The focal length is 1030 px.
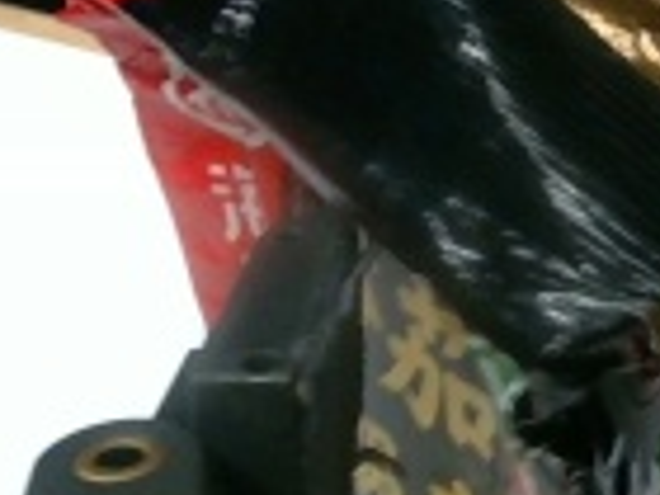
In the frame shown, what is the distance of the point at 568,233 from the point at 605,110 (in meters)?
0.013

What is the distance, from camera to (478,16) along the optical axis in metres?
0.091

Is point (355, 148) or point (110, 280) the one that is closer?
point (355, 148)

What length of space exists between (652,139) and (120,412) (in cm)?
30.0

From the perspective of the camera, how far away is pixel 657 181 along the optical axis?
0.266ft

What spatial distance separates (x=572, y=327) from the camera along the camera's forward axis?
0.243 feet

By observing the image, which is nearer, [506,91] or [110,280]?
[506,91]

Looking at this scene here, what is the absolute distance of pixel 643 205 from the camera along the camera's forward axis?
7.9cm

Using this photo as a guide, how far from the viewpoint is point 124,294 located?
0.413 m

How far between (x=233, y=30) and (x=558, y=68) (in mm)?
31

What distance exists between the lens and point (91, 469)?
0.071 m

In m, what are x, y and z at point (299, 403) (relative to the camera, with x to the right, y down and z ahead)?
(-0.002, 0.011, 0.073)

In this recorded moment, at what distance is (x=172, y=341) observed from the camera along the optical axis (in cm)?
38.5

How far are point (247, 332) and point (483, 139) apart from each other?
25 millimetres

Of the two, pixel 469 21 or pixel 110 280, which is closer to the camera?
pixel 469 21

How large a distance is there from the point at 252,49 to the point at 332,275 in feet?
0.077

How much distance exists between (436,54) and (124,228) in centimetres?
37.3

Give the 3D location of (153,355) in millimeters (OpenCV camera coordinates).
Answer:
(-63, 39, 380)

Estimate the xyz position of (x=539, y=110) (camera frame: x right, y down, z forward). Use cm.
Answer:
(1.8, -1.1, 8.4)

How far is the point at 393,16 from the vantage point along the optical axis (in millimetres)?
93

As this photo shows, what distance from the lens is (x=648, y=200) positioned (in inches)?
3.13
